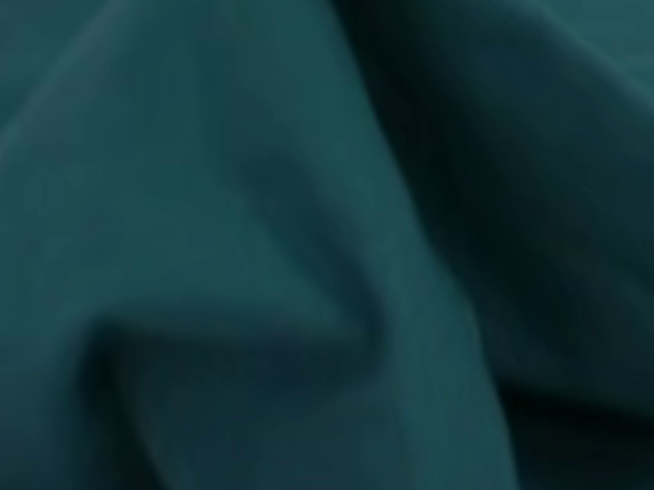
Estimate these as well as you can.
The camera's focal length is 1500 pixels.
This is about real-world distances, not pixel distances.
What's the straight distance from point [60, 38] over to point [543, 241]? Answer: 0.204 meters
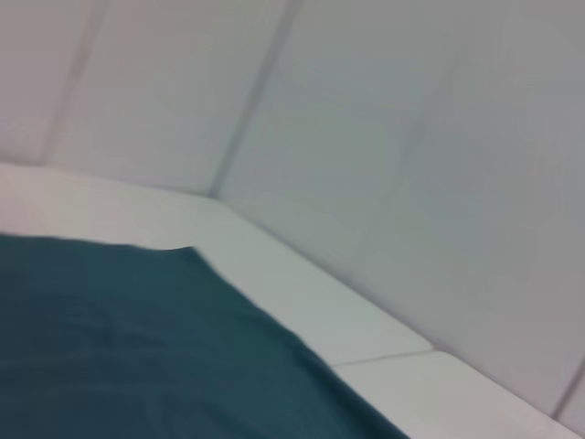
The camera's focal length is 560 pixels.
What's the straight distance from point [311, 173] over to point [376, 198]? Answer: 0.153 meters
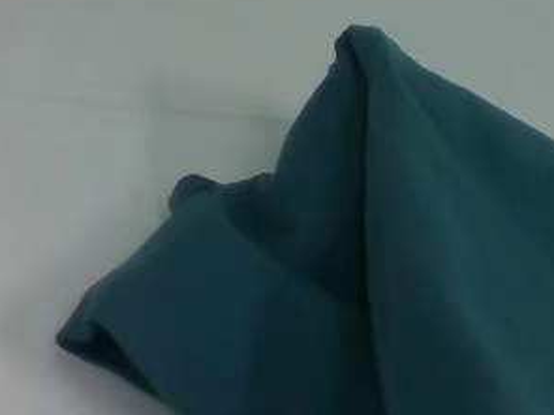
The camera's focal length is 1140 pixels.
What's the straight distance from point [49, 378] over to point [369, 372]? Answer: 0.083 meters
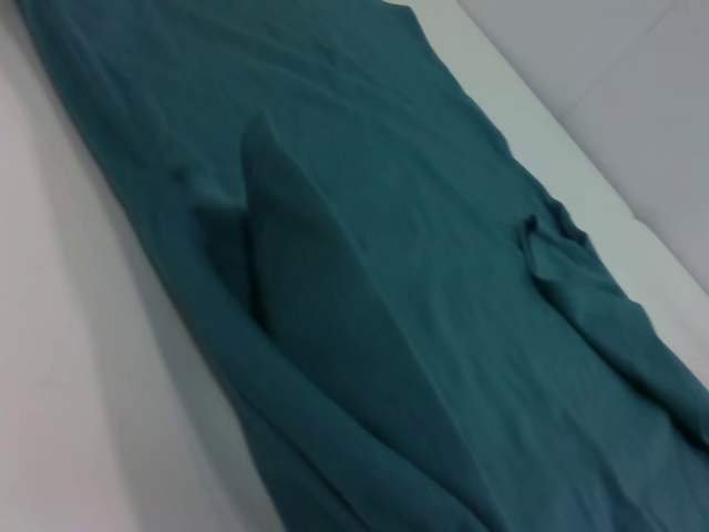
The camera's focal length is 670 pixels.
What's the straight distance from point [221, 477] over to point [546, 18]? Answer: 0.998 meters
